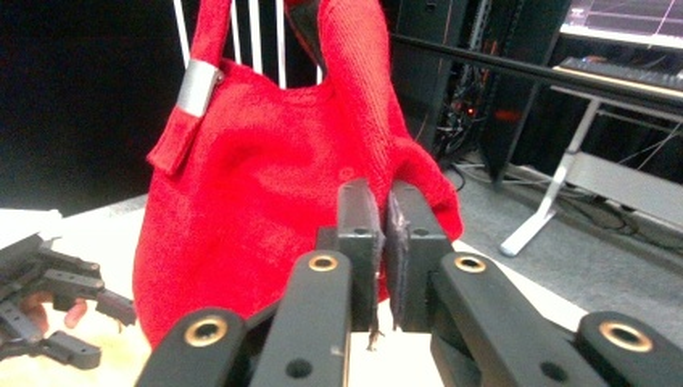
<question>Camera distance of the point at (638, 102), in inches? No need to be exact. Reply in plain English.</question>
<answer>The point at (638, 102) appears at a camera distance of 35 in.</answer>
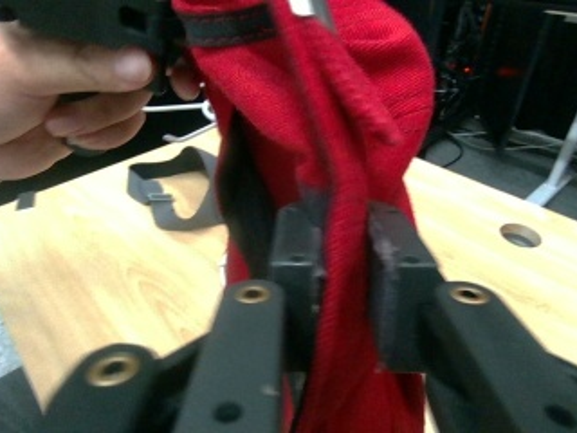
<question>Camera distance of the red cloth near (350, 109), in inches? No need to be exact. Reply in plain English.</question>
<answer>The red cloth near (350, 109) appears at a camera distance of 3 in.</answer>
